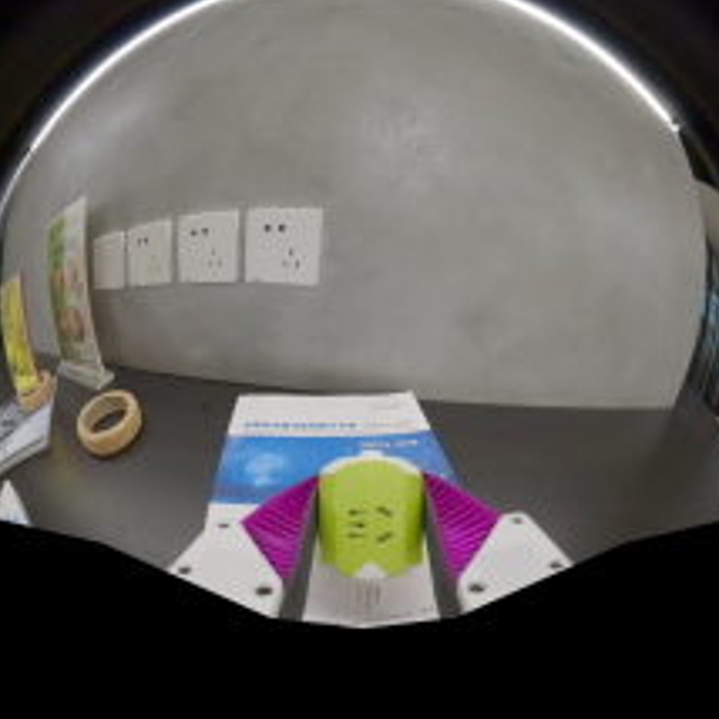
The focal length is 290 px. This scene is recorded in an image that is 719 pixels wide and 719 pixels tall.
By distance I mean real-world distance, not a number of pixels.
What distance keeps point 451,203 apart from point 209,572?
355 mm

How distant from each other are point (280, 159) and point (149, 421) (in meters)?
0.348

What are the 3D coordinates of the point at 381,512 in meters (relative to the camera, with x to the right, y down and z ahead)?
(0.009, 0.067, 0.116)

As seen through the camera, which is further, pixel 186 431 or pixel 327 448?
pixel 186 431

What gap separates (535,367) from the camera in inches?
14.33

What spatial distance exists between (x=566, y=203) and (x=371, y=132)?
0.841 ft

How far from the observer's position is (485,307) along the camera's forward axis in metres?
0.331

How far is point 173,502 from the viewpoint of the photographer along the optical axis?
0.204m

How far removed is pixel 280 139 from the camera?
251mm

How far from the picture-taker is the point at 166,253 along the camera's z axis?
0.305 metres

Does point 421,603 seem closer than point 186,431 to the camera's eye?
Yes

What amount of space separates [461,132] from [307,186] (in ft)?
0.619

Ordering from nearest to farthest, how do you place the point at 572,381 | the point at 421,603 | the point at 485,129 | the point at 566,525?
the point at 421,603 → the point at 566,525 → the point at 485,129 → the point at 572,381

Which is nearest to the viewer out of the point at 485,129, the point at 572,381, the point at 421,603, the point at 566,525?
the point at 421,603

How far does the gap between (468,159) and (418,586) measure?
401 millimetres

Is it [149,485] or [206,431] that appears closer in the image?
[149,485]

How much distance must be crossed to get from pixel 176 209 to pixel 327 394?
32.0 cm

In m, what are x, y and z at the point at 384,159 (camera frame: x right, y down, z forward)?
(0.026, -0.216, 0.263)

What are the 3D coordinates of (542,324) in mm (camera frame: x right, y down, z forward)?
(244, -48, 336)

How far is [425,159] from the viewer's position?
0.260m

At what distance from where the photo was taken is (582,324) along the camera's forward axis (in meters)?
0.331

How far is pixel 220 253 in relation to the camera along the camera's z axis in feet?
1.010

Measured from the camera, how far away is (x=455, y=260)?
309 millimetres
